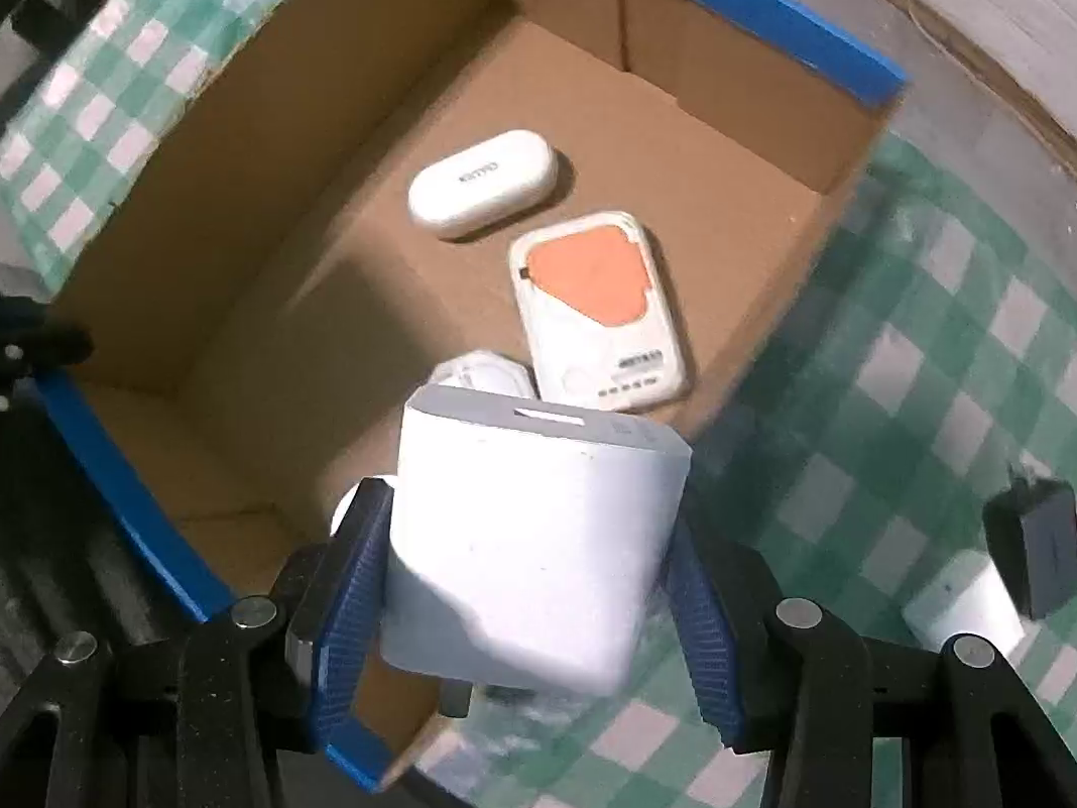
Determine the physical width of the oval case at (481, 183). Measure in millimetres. 42
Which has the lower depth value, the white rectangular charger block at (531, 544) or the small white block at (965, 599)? white rectangular charger block
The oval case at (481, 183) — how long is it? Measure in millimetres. 77
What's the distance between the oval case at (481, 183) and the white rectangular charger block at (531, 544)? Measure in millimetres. 221
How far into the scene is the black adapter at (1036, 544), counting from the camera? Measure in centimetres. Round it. 22
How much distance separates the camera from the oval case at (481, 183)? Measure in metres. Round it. 0.29
